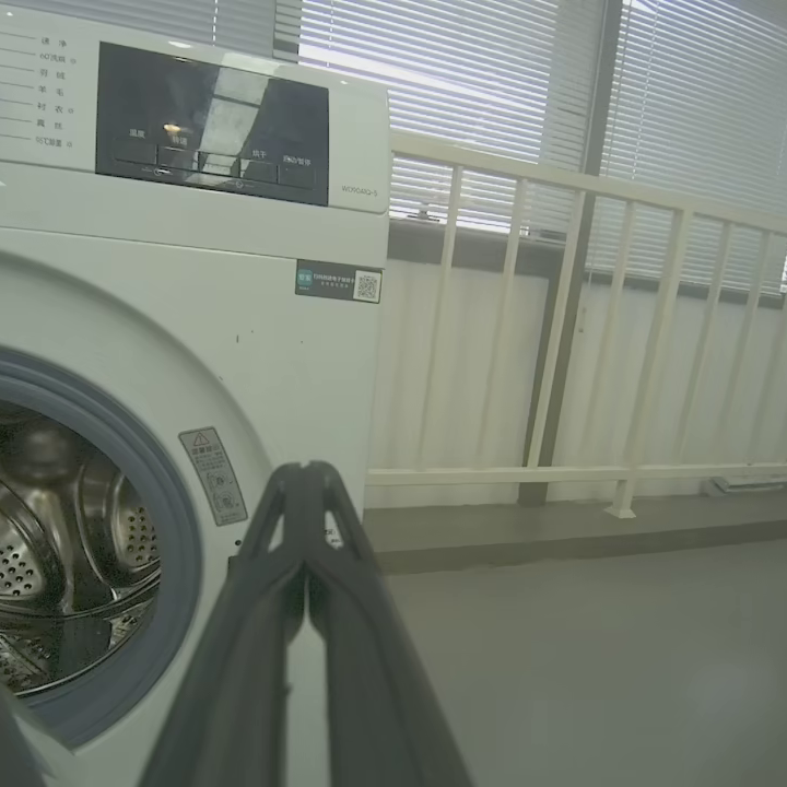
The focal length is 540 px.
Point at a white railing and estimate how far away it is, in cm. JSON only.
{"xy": [634, 471], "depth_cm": 149.1}
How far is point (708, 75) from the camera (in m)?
1.496
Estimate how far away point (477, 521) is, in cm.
146.8
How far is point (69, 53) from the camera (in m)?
0.302
